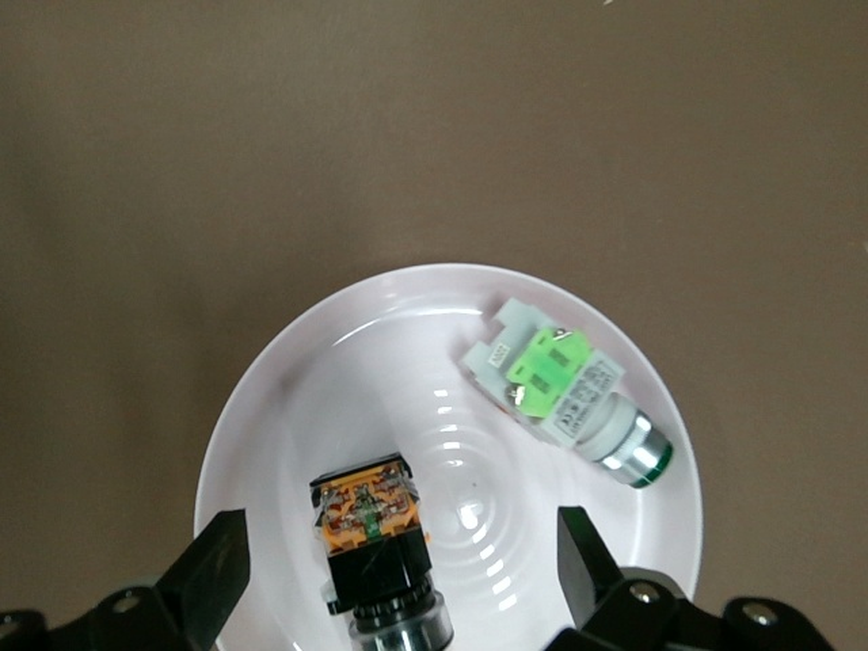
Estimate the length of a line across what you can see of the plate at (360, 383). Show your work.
Actual size ≈ 18.0 cm
Edges: (205, 457), (693, 457)
Size in the image = 693 - 205 = 488 px
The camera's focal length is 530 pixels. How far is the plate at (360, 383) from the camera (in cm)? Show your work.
Distance from the camera = focal length · actual size / size in the image = 530 · 18.0 / 488 = 19.5 cm
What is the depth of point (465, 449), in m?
0.21
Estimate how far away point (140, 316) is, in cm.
20.2
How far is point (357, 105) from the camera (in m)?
0.22
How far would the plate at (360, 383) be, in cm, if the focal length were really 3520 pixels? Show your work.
Distance from the camera = focal length · actual size / size in the image = 3520 · 18.0 / 488 = 129.8 cm
